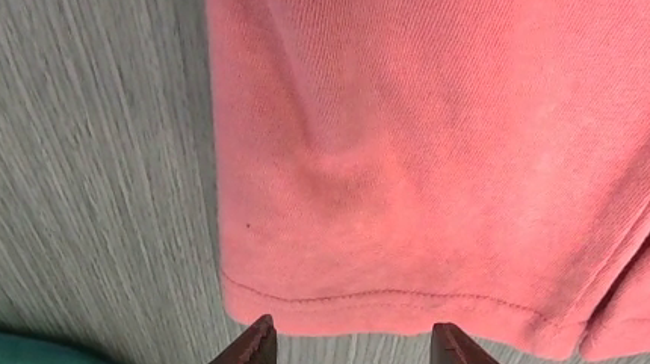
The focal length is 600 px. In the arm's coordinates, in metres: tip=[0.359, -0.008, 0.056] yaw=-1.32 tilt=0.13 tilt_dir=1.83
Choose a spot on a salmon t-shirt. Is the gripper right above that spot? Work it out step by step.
Salmon t-shirt: at (543, 120)
Where the gripper would land: (376, 213)
Offset right in the picture ≈ 0.040 m
Offset up in the picture ≈ 0.037 m
Picture right, in the arm's axes = (cos(yaw), sin(yaw)) = (cos(-1.32), sin(-1.32)) = (0.248, -0.969)
Picture up, in the arm's axes = (-sin(yaw), cos(yaw)) = (0.969, 0.248)
Move = offset right × picture right + offset up × picture up = 0.040 × (0.248, -0.969) + 0.037 × (0.969, 0.248) = (0.046, -0.030) m
Goal = tip + move = (0.359, -0.008) + (0.046, -0.030) = (0.405, -0.038) m
Distance to move = √(0.046² + (-0.030)²) = 0.055 m
Lined up (within 0.02 m)? 0.055 ≥ 0.02, so no
